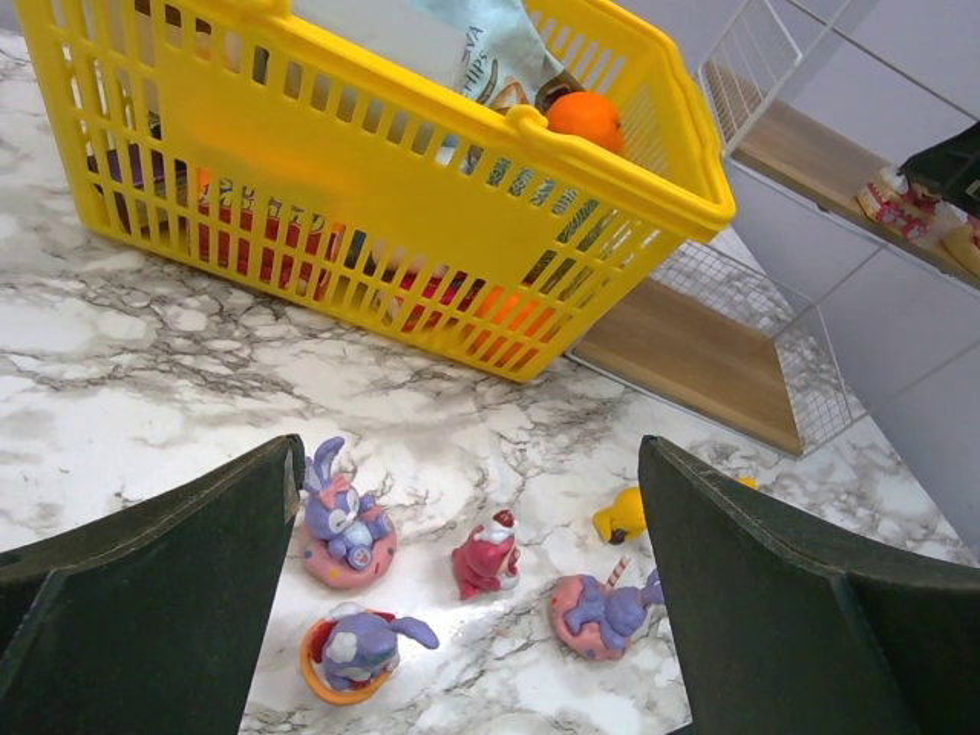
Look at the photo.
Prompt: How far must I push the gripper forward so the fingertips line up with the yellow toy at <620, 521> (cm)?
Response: 13.1 centimetres.

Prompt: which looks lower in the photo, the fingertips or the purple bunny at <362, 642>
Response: In the photo, the purple bunny at <362, 642> appears lower than the fingertips.

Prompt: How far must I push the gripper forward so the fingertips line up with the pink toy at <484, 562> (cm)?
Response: 7.1 centimetres.

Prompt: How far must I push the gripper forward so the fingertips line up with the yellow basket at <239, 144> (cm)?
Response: 26.6 centimetres.

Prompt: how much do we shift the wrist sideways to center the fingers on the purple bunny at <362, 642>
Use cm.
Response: Roughly 5.8 centimetres to the left for the purple bunny at <362, 642>.

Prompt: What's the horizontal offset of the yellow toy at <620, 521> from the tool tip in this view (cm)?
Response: Approximately 10.6 centimetres to the right.

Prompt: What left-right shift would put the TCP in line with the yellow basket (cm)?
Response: It comes to 15.2 centimetres to the left.

